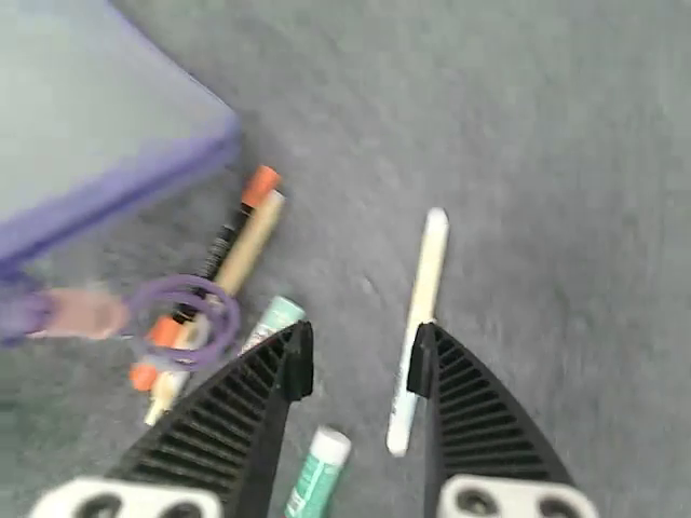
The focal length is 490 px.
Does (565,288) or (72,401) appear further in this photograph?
(565,288)

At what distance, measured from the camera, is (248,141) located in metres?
0.293

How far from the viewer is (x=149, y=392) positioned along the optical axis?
0.270m

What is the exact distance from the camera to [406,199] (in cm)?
30.1

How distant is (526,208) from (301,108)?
0.154 metres

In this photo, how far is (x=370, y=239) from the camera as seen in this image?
11.61 inches

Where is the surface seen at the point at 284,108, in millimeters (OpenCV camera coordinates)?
(-44, -93, 298)

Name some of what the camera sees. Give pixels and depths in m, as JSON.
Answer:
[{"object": "slim white pen", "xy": [420, 313], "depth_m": 0.288}]

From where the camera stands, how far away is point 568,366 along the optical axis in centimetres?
30.1

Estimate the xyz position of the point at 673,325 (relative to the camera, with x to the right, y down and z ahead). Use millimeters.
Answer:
(203, 42, 313)

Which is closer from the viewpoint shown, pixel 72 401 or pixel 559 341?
pixel 72 401

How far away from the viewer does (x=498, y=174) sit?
0.310m

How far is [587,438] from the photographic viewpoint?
298mm

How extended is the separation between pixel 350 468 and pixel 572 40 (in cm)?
31.0

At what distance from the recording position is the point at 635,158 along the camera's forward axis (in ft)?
1.062

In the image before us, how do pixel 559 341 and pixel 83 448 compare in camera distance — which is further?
pixel 559 341

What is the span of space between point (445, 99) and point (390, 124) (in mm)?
40

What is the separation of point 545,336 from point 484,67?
0.177m
